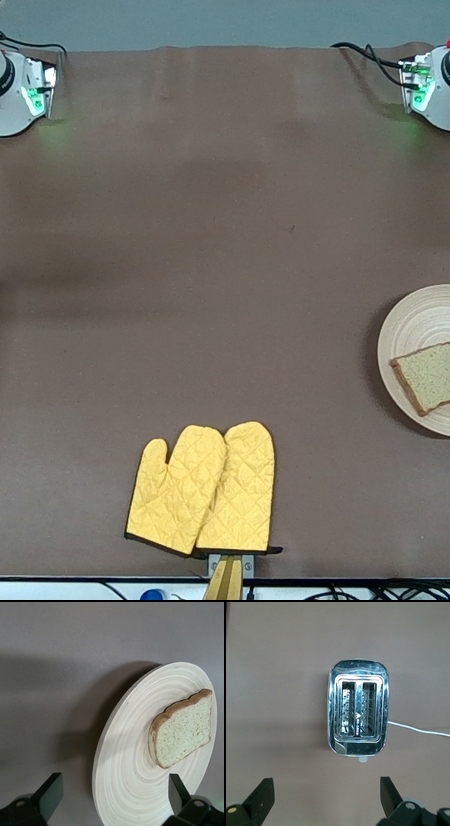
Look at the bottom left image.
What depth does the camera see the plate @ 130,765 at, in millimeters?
That's 286mm.
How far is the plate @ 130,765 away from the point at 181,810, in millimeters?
Just about 183mm.
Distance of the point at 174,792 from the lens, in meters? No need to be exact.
Roughly 0.13m.
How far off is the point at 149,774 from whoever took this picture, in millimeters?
323mm, roughly.
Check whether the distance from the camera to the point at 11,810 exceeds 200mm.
No
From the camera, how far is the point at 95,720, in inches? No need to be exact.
10in, roughly.
